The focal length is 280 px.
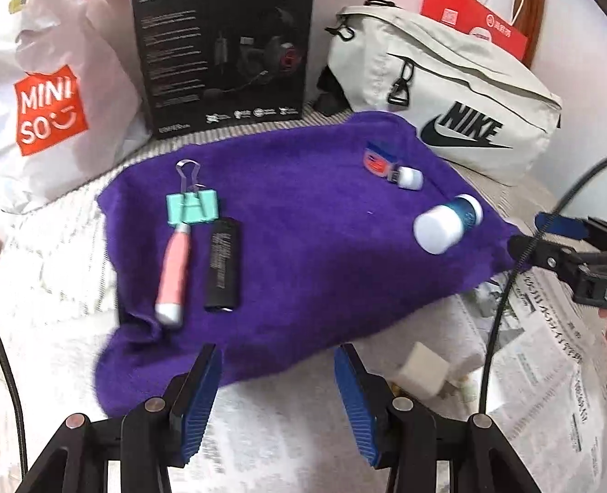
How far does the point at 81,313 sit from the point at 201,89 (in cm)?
28.8

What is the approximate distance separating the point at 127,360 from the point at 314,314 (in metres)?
0.121

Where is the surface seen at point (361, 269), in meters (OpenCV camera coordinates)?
(0.045, 0.017, 0.213)

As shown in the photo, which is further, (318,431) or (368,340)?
(368,340)

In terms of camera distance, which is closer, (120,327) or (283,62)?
(120,327)

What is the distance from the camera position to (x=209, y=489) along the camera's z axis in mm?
107

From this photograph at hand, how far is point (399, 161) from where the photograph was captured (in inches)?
12.54

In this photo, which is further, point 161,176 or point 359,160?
point 359,160

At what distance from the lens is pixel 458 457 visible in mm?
56

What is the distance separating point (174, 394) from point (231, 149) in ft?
0.788

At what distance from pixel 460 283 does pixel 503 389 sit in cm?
9.6

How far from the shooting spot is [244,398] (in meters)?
0.148

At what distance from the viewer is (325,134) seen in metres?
0.297

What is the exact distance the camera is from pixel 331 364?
0.551 feet

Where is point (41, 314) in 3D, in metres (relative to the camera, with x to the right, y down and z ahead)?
(-0.225, 0.051, 0.158)

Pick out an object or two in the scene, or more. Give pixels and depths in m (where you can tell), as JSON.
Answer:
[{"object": "black headset box", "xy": [224, 47], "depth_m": 0.264}, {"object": "small blue-and-pink jar", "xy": [378, 159], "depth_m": 0.283}, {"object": "blue-and-white bottle", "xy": [448, 222], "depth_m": 0.210}, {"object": "green binder clip", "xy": [191, 206], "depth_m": 0.221}, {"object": "white cap", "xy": [409, 178], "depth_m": 0.274}, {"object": "white Miniso bag", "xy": [44, 99]}]

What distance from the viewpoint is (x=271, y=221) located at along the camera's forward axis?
0.773ft

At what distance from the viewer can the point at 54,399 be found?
0.379ft
